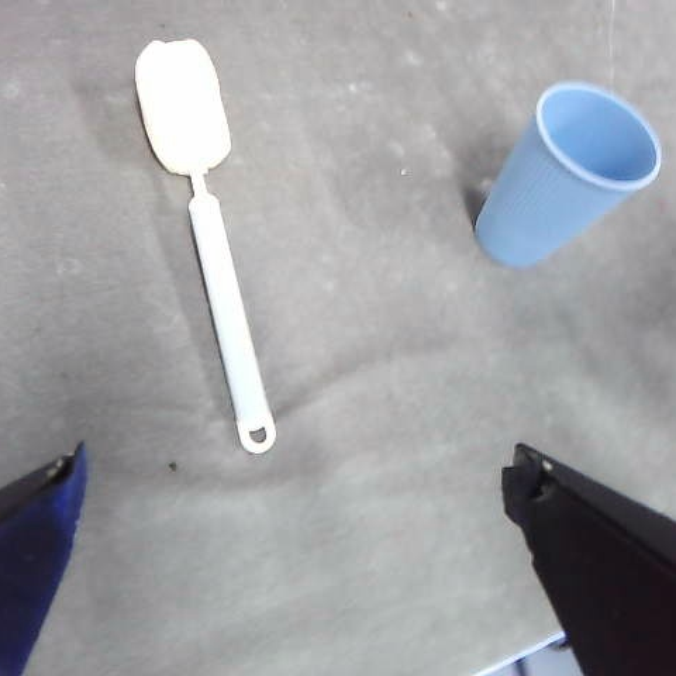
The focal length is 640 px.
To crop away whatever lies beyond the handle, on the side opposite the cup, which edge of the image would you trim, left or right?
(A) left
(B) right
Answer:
(A)
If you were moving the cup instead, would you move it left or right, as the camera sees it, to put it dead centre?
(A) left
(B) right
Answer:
(A)
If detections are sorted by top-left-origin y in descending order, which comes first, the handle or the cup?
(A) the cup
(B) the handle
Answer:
(B)
